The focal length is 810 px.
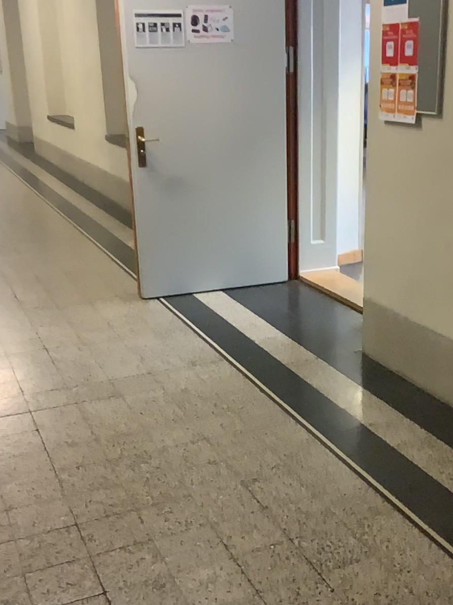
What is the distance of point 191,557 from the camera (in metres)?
2.50

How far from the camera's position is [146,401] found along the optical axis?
144 inches

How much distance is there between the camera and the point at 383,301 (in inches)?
157

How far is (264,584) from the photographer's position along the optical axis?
2352mm

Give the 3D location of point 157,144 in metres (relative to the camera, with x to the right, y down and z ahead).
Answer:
(-0.42, -0.95, 4.97)

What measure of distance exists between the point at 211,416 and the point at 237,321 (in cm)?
127

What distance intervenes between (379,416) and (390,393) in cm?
27

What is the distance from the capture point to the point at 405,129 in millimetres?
3567

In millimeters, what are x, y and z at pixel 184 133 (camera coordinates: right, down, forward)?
(-256, -1035, 5020)

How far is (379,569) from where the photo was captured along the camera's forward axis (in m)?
2.40

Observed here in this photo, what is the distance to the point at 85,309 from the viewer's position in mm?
4937

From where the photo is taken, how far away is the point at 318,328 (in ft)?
14.9

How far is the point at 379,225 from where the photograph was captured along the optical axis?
3899 mm

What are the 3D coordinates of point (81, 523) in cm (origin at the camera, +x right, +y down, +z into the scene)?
(-48, 74, 272)
